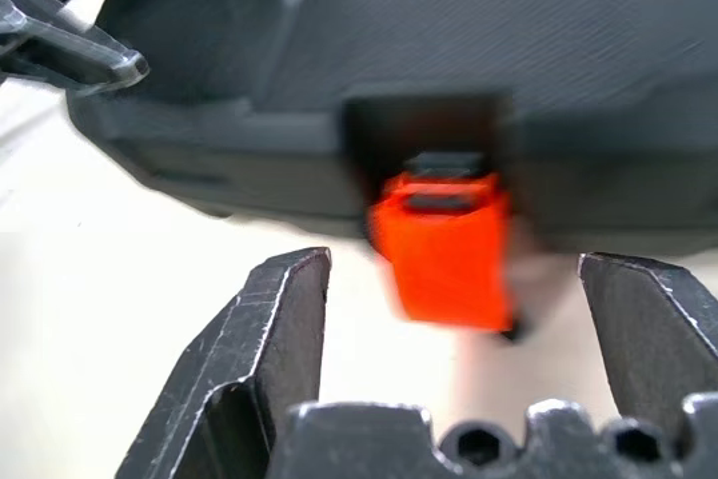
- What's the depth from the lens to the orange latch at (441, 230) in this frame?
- 0.110 meters
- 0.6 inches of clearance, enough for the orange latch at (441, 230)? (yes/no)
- No
